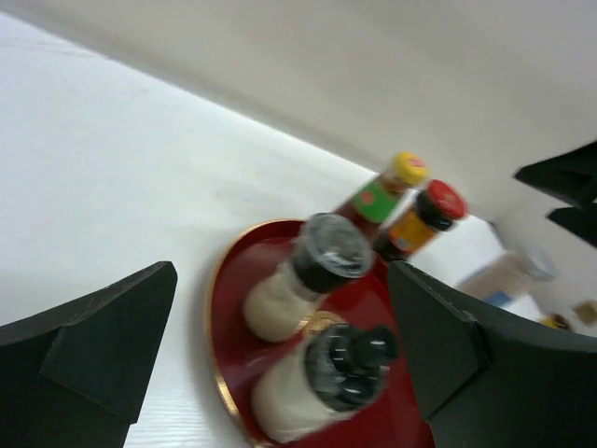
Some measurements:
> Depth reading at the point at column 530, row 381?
around 0.060 metres
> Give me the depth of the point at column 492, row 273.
around 0.490 metres
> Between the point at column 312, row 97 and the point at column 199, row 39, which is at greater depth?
the point at column 312, row 97
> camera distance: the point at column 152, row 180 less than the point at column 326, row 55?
yes
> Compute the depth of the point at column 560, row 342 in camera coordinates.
around 0.064 metres
